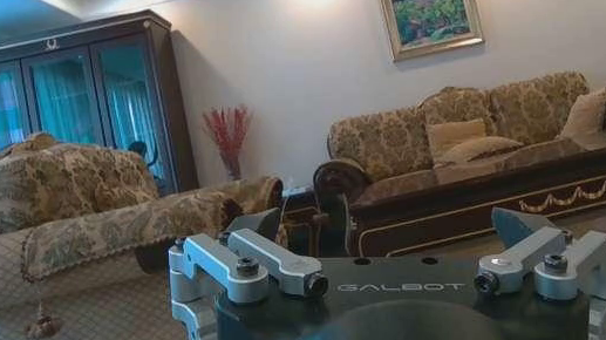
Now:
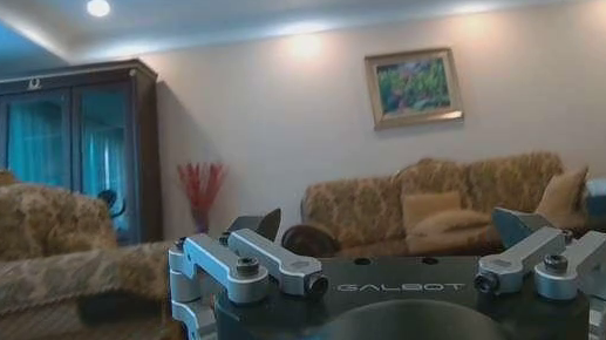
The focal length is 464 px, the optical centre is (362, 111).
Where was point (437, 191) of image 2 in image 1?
[461, 119]
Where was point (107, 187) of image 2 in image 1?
[136, 138]
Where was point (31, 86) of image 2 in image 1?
[49, 46]
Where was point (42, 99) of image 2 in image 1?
[62, 58]
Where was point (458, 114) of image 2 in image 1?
[478, 39]
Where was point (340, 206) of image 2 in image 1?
[366, 141]
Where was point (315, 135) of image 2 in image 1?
[335, 72]
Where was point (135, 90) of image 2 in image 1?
[151, 42]
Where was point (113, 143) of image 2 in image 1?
[136, 96]
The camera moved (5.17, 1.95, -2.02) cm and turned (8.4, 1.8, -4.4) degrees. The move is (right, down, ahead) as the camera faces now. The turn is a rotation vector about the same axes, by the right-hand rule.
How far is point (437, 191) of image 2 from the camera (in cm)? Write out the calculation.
In image 1: (461, 119)
Lens distortion: small
Without the rotation = (461, 119) rotated by (-8.4, -1.8, 4.4) degrees = (444, 195)
Disparity in x = 444 - 437 = 7 px, too small to triangulate
Depth by eye ≈ 358.0 cm
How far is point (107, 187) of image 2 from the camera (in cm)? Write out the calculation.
In image 1: (136, 138)
Lens distortion: small
Without the rotation = (136, 138) rotated by (-8.4, -1.8, 4.4) degrees = (110, 190)
Disparity in x = 110 - 107 = 3 px, too small to triangulate
Depth by eye ≈ 346.1 cm
